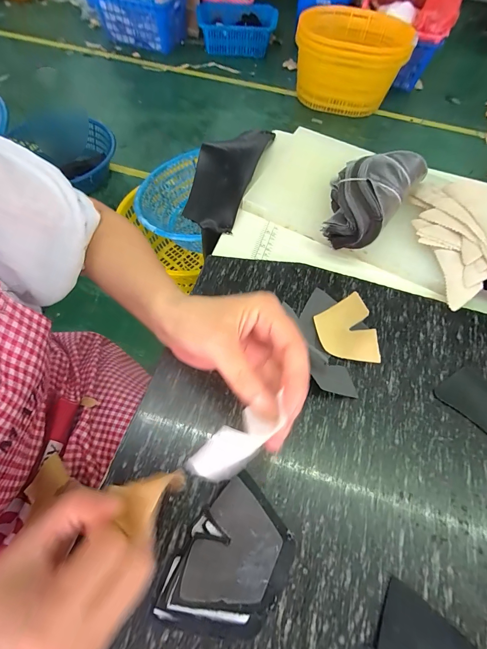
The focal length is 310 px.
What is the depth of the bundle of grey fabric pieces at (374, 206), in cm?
39.8
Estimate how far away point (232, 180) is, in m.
0.43
